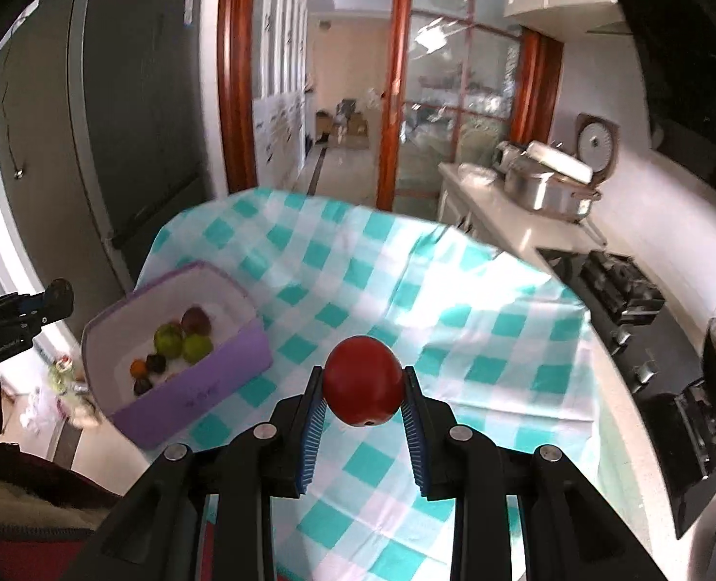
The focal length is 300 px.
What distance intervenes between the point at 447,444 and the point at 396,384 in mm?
42

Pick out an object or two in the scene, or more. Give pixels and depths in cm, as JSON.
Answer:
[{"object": "red apple", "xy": [363, 380], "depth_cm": 10.7}, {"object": "purple bin", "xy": [202, 388], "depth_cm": 38.8}]

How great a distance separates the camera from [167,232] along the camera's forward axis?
528 millimetres

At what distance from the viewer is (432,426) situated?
0.080m

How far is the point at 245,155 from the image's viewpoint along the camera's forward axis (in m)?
1.284

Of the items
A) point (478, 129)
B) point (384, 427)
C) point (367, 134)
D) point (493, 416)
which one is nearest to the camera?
point (493, 416)

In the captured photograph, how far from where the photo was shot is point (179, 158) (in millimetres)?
964

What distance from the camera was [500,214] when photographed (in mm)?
853

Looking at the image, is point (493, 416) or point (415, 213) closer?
point (493, 416)

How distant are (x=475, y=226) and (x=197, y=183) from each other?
3.875 feet

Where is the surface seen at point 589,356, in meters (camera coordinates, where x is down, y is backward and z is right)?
(0.092, -0.330, 0.338)

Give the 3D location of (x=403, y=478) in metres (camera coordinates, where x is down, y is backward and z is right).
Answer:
(0.265, -0.357, 0.063)

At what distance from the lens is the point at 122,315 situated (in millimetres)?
450

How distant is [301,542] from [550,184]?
1102 mm

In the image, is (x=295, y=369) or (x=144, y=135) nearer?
(x=295, y=369)

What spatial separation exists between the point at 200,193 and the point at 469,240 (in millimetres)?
1193

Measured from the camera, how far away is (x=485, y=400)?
38.9 cm

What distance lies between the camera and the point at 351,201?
277.9 cm
